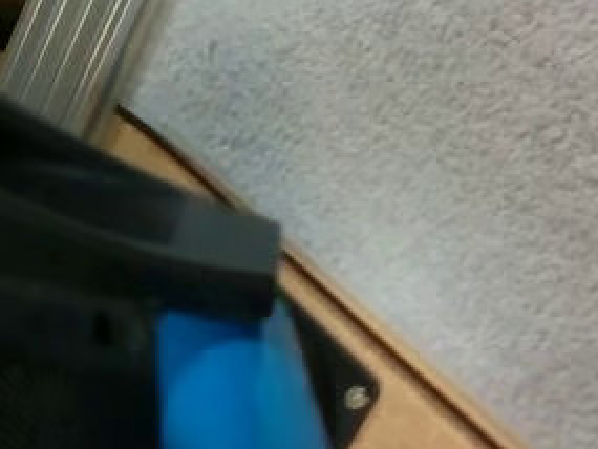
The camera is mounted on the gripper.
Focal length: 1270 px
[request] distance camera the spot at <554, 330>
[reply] Close to 42.9 cm.
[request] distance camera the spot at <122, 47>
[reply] Close to 59.6 cm.
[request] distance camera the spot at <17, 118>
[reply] Close to 17.9 cm.
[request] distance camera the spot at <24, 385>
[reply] Close to 17.5 cm.
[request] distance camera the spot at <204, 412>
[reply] Close to 14.3 cm.
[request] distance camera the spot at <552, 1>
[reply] Close to 44.4 cm.
